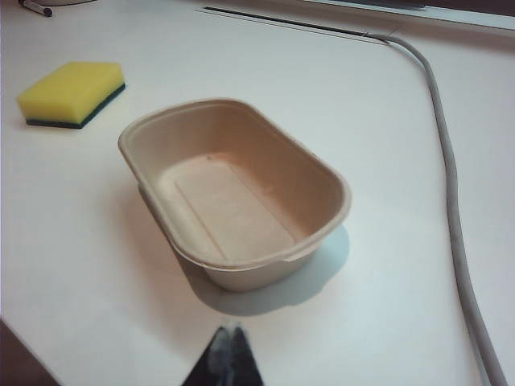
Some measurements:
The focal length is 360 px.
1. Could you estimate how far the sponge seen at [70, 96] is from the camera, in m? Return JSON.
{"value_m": 0.383}
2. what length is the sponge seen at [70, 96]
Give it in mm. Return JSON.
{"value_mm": 120}
